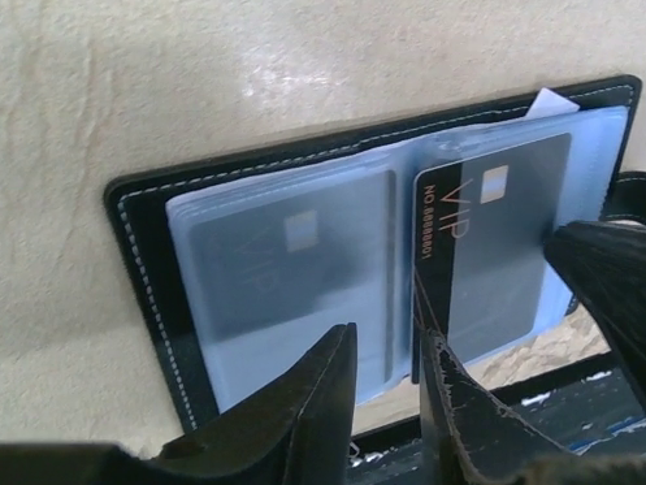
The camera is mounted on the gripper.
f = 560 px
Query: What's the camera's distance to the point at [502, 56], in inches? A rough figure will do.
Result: 6 inches
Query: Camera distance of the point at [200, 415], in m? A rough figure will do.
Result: 0.17 metres
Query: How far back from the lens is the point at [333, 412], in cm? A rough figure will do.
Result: 9 centimetres
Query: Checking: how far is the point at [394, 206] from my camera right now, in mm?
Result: 150 millimetres
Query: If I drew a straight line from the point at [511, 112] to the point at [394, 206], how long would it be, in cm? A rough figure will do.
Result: 4 centimetres
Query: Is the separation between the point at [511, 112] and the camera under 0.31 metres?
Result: yep
